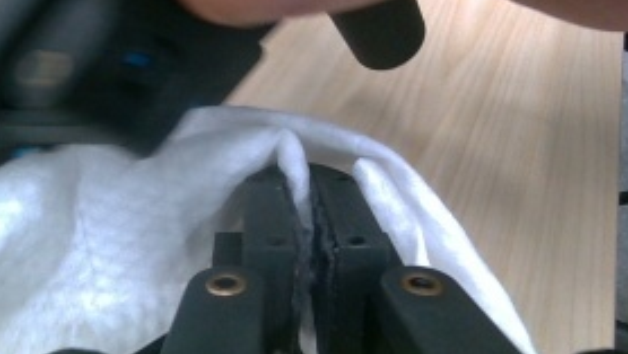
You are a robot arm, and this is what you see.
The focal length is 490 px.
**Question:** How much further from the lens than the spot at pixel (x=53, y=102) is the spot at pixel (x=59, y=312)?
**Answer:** Approximately 0.024 metres

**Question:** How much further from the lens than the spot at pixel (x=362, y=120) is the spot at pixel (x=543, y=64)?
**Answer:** Approximately 0.045 metres

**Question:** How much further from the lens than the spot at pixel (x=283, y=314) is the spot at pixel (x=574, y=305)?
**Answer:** Approximately 0.083 metres

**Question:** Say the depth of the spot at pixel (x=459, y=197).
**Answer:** Approximately 0.167 metres

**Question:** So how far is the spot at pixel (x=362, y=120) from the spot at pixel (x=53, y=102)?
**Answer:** Approximately 0.129 metres

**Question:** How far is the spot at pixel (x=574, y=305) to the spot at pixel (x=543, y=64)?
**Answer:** Approximately 0.111 metres

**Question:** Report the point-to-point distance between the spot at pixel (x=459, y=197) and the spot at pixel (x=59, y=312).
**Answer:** Approximately 0.126 metres

